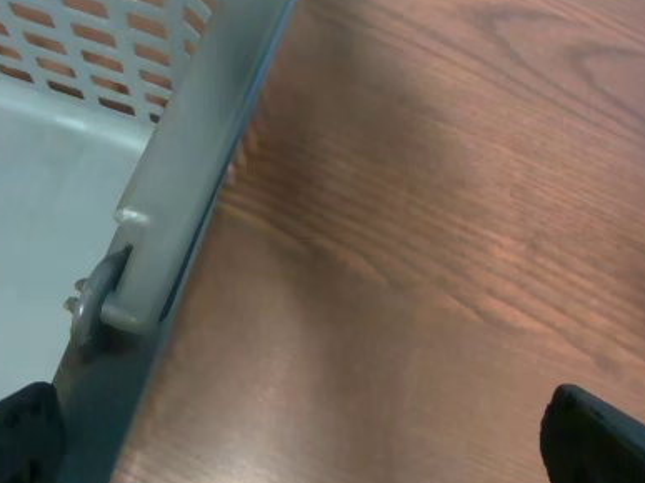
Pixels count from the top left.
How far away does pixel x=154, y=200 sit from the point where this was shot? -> The camera is 0.112 meters from pixel x=154, y=200.
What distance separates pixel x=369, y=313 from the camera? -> 0.391 meters.
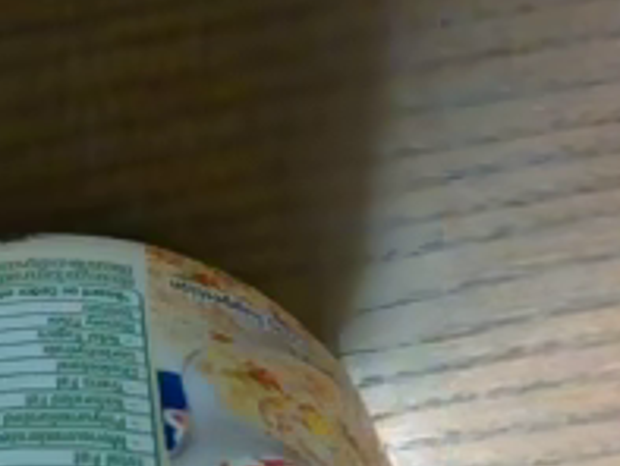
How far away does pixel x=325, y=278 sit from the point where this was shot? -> The camera is 0.109 meters from pixel x=325, y=278.
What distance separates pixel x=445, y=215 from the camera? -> 0.109 meters.
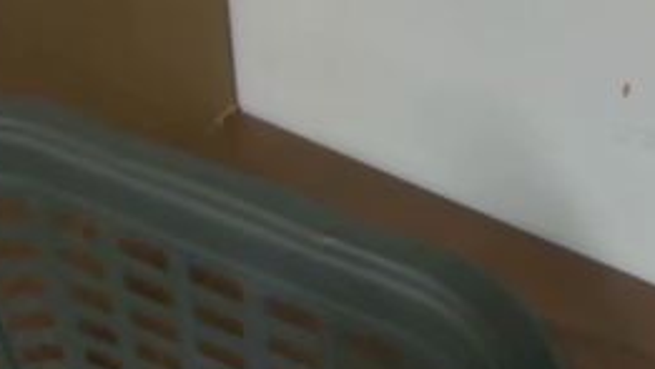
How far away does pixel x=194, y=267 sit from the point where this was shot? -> The camera is 0.355 meters from pixel x=194, y=267.
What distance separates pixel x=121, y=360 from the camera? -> 0.410 meters.
